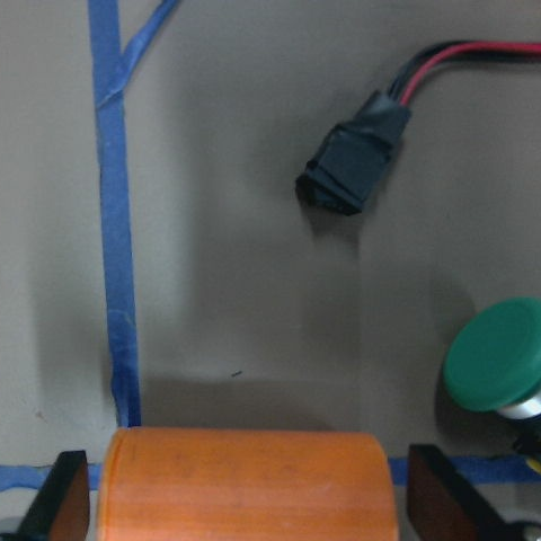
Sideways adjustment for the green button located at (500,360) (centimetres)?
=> Right: 7.2 centimeters
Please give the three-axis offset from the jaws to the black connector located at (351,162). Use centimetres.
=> Right: 3.2 centimeters, up: 9.0 centimeters, forward: 0.7 centimeters
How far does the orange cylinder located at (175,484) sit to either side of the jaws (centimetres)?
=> Left: 1.9 centimeters
